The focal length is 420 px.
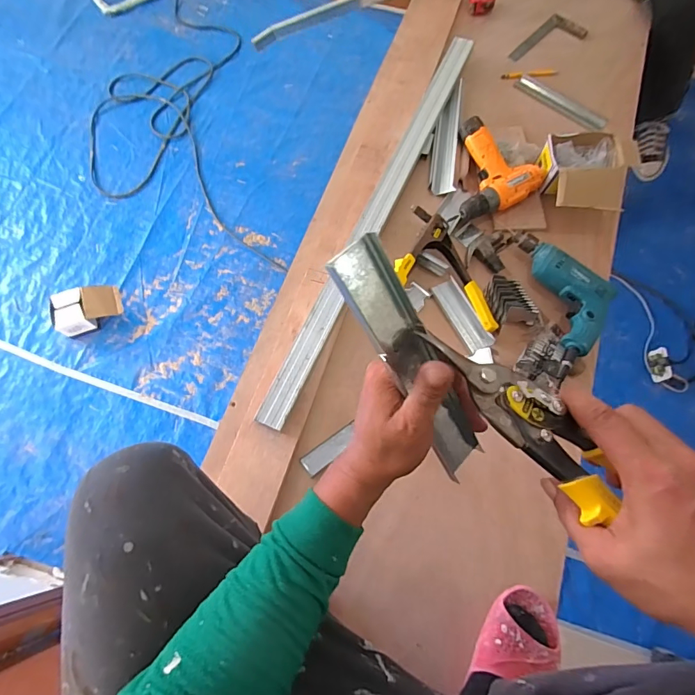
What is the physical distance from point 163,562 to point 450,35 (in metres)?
1.277

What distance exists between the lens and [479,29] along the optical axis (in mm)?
1074

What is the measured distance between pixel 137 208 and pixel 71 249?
0.300 meters

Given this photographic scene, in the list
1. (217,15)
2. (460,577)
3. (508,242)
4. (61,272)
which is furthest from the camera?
(217,15)

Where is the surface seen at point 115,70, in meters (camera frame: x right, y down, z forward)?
(-1.074, -1.283, 1.964)

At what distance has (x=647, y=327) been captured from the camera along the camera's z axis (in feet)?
5.038

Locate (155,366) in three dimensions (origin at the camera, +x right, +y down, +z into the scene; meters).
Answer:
(-0.686, 0.067, 1.522)

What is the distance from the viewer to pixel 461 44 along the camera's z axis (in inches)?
39.20

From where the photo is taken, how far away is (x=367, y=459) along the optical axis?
0.324 metres

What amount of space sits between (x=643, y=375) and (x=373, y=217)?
1.244m

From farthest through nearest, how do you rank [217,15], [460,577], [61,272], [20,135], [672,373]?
[217,15], [20,135], [61,272], [672,373], [460,577]

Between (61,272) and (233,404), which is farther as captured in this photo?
(61,272)

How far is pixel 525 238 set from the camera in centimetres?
81.7

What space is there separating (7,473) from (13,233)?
0.945 metres

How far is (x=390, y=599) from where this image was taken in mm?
649

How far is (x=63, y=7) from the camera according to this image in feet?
6.726

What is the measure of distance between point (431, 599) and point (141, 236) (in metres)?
1.651

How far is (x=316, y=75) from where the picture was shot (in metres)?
1.992

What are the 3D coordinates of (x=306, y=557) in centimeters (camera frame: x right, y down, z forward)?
(-3.1, 15.6, 31.7)

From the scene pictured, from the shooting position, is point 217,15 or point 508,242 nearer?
point 508,242

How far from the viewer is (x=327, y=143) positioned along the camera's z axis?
186.1cm

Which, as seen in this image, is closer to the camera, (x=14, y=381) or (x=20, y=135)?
(x=14, y=381)

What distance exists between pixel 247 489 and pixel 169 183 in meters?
1.533
